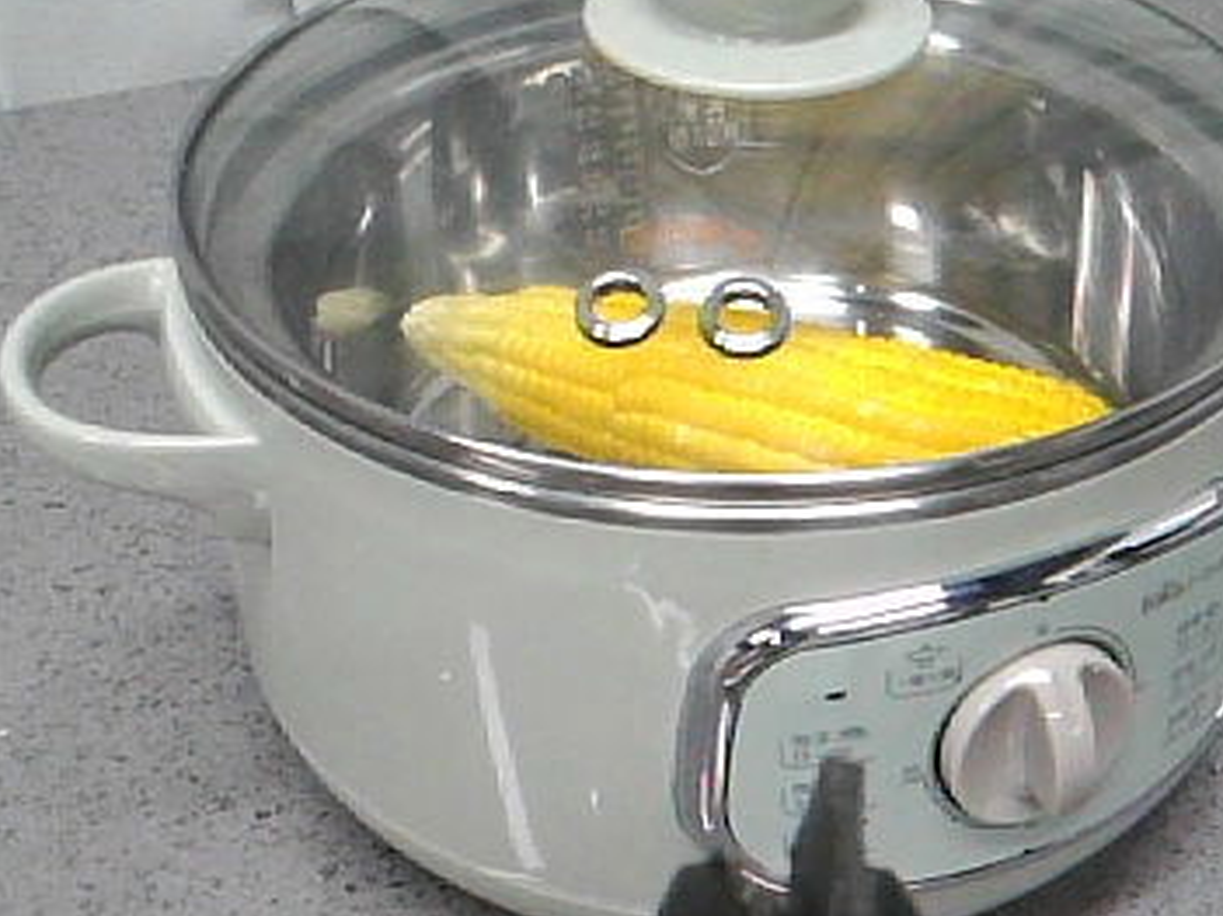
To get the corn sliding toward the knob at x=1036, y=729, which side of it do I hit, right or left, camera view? left
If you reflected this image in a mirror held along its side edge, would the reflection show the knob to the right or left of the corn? left
